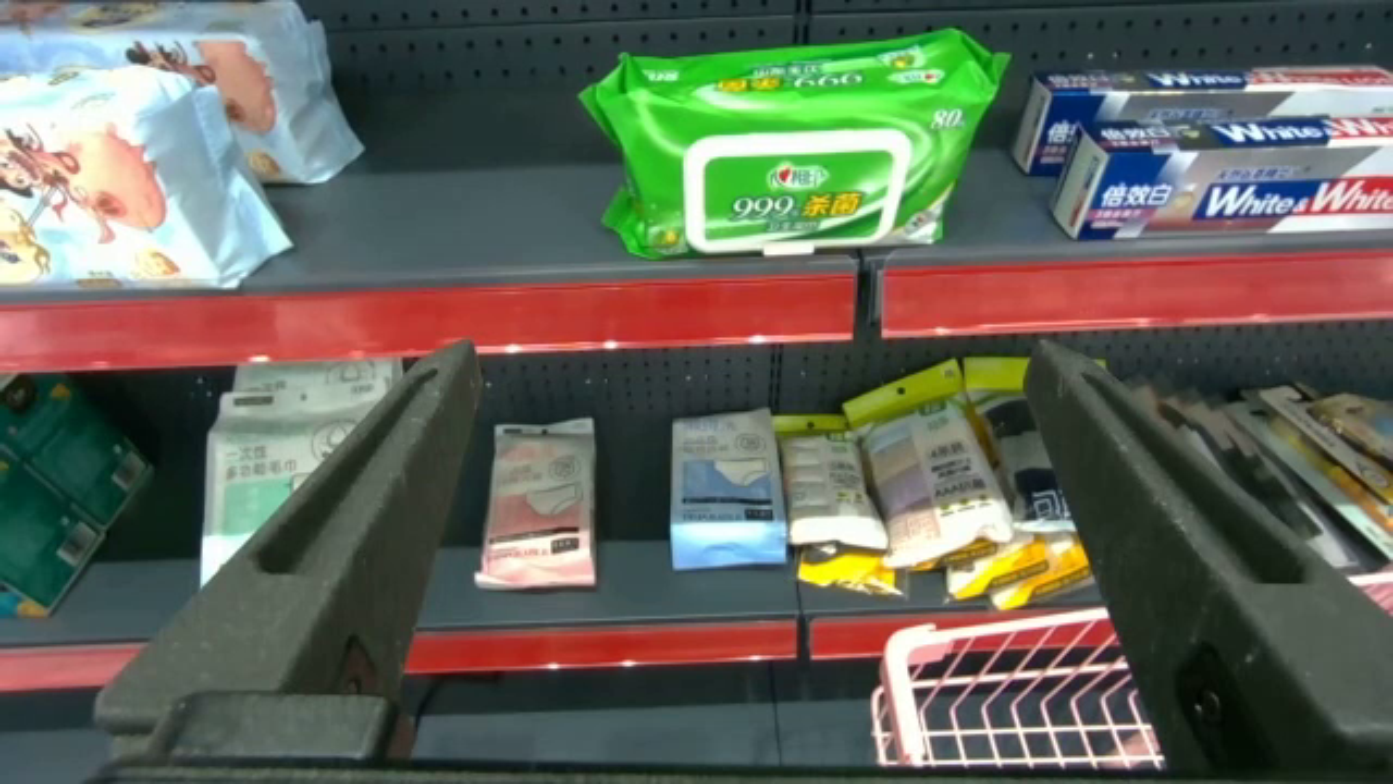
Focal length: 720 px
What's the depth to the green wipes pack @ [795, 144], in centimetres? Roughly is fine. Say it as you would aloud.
Thirty-four centimetres.

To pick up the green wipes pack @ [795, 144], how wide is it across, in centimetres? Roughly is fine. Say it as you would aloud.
Ten centimetres.

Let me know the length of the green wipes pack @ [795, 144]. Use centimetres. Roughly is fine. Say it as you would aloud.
Seventeen centimetres.

